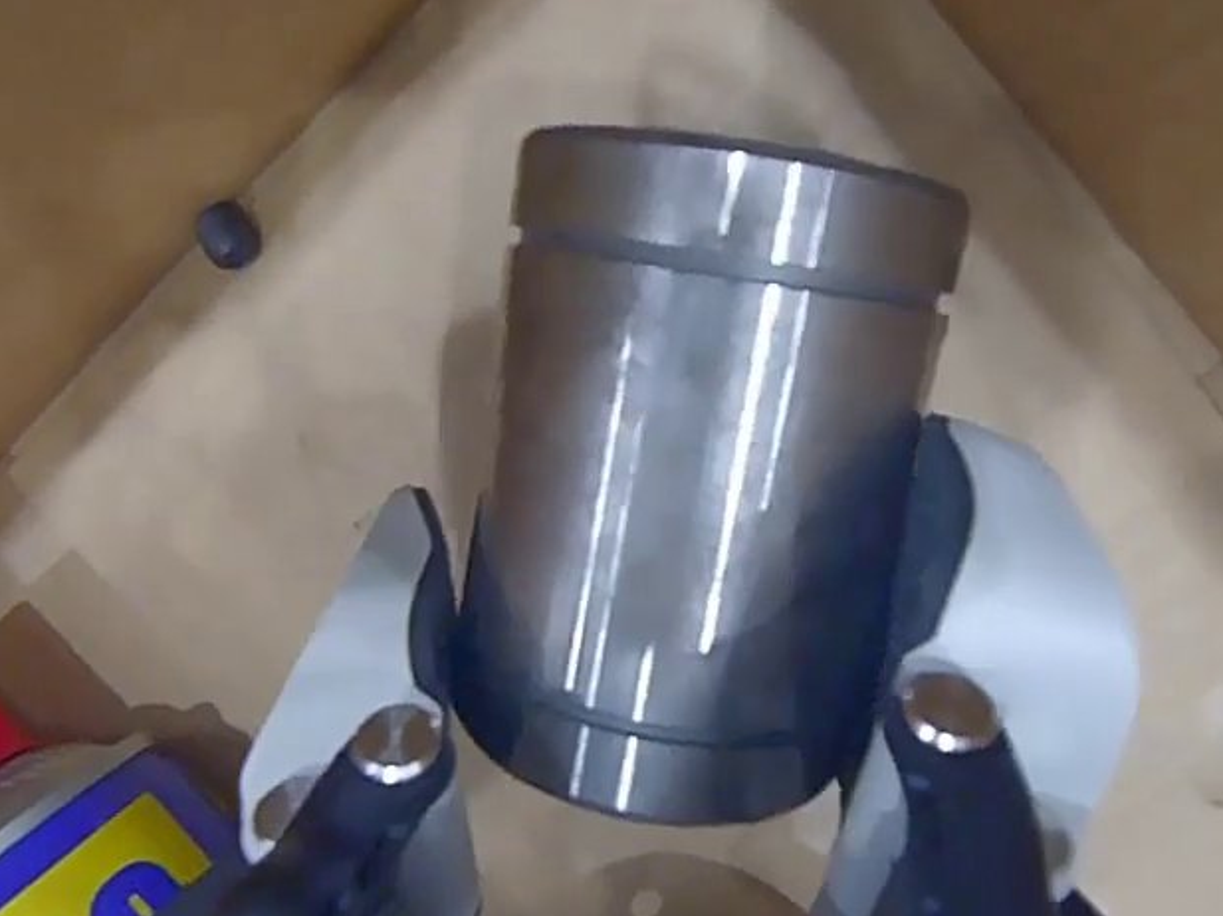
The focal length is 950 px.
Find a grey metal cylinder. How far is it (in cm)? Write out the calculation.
Location: (720, 322)
Opposite edges: (659, 821), (749, 145)
Apparent size = sqrt((749 - 659)**2 + (821 - 145)**2) = 682 px
Real size ~ 6.7 cm
Distance from the camera = focal length * real size / apparent size = 950 * 6.7 / 682 = 9.3 cm
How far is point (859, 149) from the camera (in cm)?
12.8
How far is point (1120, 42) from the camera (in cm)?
8.9
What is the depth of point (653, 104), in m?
0.131
